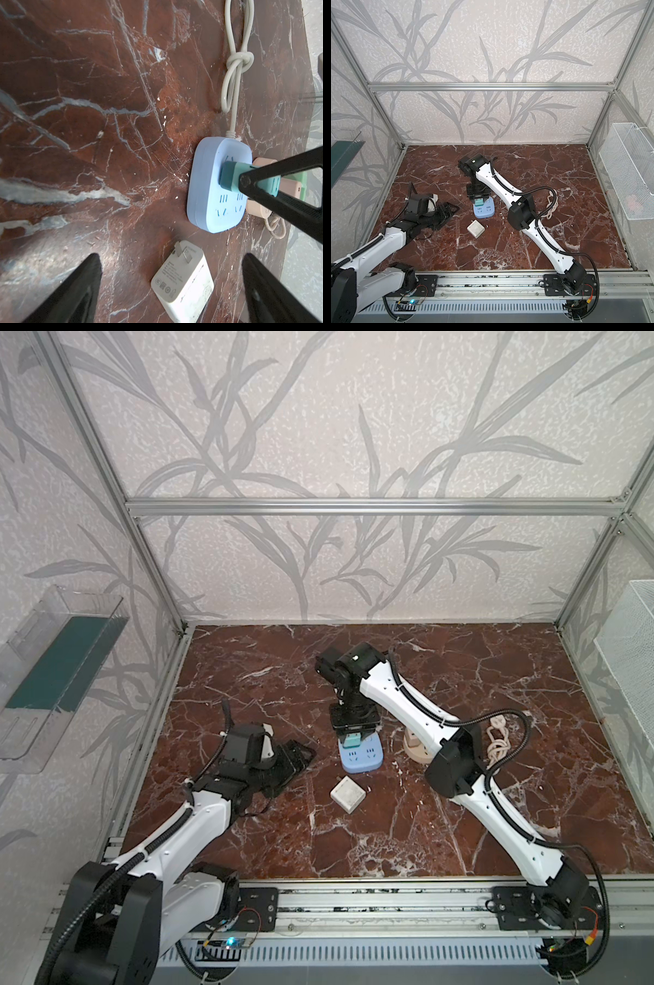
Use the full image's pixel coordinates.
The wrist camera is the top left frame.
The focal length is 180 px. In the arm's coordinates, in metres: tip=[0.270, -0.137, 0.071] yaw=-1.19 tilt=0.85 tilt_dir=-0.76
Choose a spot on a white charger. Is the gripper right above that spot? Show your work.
White charger: at (184, 282)
Going straight down, the gripper lands at: (110, 224)
Gap right in the image ≈ 0.053 m
Gap up in the image ≈ -0.061 m
Image right, in the arm's axes = (cos(yaw), sin(yaw)) = (cos(-1.19), sin(-1.19)) = (0.372, -0.928)
Image up, in the arm's axes = (-sin(yaw), cos(yaw)) = (0.928, 0.372)
Move = gap right · image right + gap up · image up = 0.053 · (0.372, -0.928) + (-0.061) · (0.928, 0.372) = (-0.037, -0.072) m
Target = tip + move = (0.270, -0.137) + (-0.037, -0.072) = (0.233, -0.209) m
Distance to move = √((-0.037)² + (-0.072)²) = 0.081 m
Lined up (within 0.02 m)? 0.081 ≥ 0.02, so no
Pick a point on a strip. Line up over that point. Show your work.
Strip: at (209, 212)
Going straight down, the gripper lands at: (110, 224)
Gap right in the image ≈ 0.093 m
Gap up in the image ≈ -0.012 m (measured in the arm's xy plane; from this camera angle, the point appears above the landing spot)
Image right, in the arm's axes = (cos(yaw), sin(yaw)) = (cos(-1.19), sin(-1.19)) = (0.372, -0.928)
Image up, in the arm's axes = (-sin(yaw), cos(yaw)) = (0.928, 0.372)
Move = gap right · image right + gap up · image up = 0.093 · (0.372, -0.928) + (-0.012) · (0.928, 0.372) = (0.023, -0.091) m
Target = tip + move = (0.270, -0.137) + (0.023, -0.091) = (0.293, -0.228) m
Distance to move = √(0.023² + (-0.091)²) = 0.094 m
Already lined up (within 0.02 m)? 0.094 ≥ 0.02, so no
